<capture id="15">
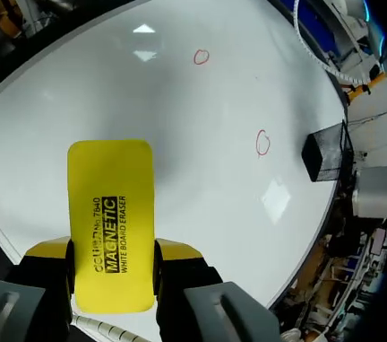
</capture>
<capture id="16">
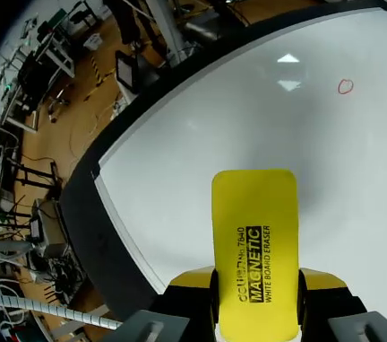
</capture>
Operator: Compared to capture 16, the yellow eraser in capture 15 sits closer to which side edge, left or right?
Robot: Left.
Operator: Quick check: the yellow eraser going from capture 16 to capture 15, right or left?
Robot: Left.
